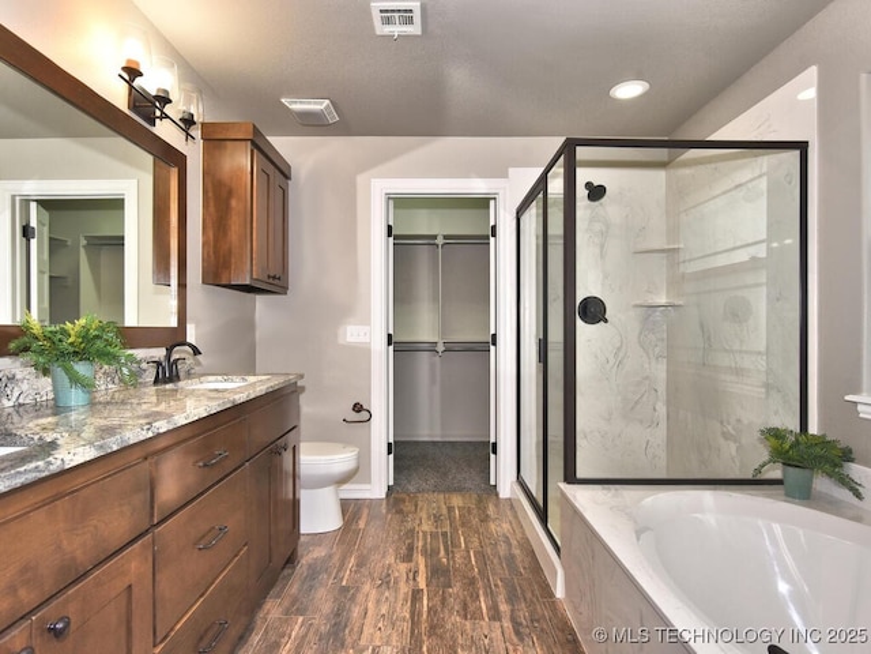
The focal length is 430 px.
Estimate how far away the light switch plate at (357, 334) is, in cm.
292.8
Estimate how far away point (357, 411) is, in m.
2.906
